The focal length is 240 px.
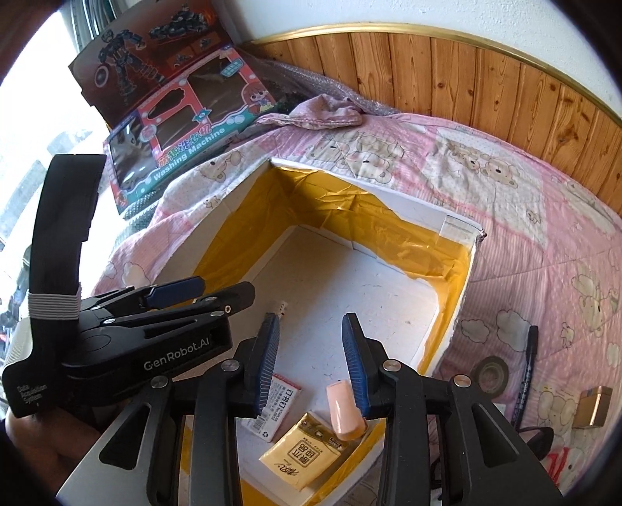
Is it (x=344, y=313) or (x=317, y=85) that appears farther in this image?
(x=317, y=85)

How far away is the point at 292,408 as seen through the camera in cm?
21.0

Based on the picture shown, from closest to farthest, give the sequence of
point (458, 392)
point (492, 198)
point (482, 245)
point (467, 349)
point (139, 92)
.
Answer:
point (458, 392)
point (467, 349)
point (482, 245)
point (492, 198)
point (139, 92)

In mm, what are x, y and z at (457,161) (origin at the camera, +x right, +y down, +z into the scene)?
(270, -174, 347)

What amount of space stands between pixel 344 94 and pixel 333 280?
1.538 feet

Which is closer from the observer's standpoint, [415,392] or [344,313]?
[415,392]

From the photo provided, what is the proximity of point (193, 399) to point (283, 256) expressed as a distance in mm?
259

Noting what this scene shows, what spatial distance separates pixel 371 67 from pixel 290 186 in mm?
406

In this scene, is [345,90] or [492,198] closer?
[492,198]

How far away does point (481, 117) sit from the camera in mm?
334

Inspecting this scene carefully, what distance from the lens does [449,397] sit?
6.1cm

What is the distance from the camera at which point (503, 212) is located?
27.4cm

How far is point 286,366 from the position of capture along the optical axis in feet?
0.792

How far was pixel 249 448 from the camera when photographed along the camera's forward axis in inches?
7.69

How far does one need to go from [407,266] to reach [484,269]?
11.2 cm

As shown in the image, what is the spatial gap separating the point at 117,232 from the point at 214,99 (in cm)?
40.1

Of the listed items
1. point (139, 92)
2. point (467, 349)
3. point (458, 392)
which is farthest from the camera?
point (139, 92)

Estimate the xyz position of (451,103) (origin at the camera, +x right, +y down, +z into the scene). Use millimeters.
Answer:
(302, -323, 358)

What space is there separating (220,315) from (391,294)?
20.6cm

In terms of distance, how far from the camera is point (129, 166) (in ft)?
1.527

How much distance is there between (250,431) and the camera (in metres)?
0.206

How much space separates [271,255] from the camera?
31.9 cm

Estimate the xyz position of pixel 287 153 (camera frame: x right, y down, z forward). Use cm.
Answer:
(-4.1, -21.4, 45.7)
